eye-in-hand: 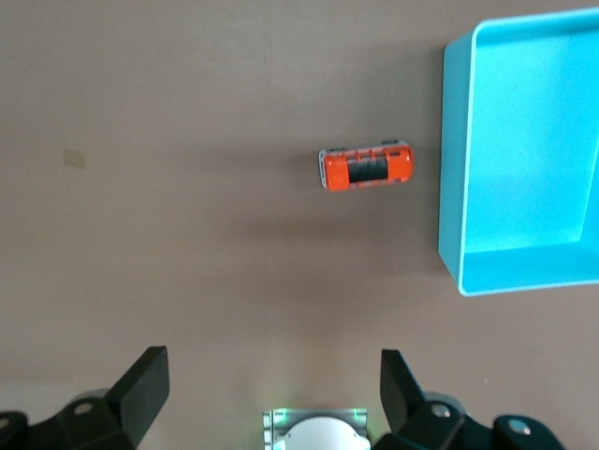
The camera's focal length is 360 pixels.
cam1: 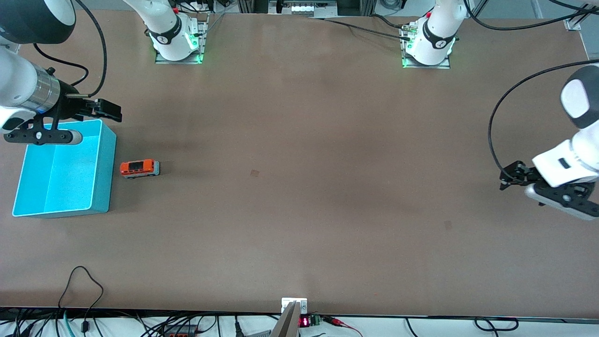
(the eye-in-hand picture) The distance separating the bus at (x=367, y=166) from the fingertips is 33.3 centimetres.
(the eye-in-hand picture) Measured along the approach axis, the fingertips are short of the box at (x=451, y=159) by 28.7 centimetres.
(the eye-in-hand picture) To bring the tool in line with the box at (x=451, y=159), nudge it right.
